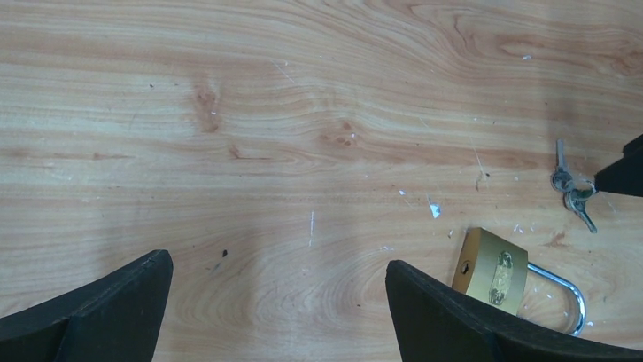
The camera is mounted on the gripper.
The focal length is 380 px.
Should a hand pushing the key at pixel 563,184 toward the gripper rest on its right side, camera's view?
Yes
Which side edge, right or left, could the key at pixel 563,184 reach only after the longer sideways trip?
Left
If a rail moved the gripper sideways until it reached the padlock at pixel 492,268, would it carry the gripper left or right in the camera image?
Right
